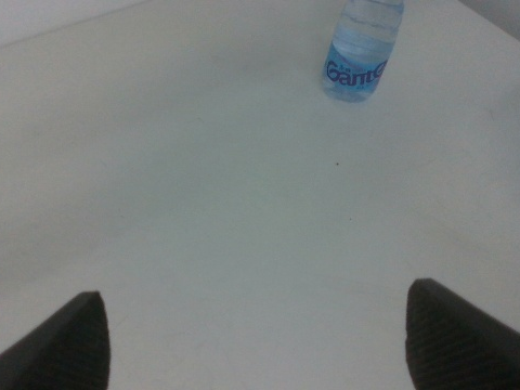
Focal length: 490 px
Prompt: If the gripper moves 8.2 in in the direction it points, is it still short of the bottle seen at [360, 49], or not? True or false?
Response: True.

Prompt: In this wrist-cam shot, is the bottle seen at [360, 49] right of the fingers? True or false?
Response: True.

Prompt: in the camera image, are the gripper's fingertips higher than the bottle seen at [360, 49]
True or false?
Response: False.

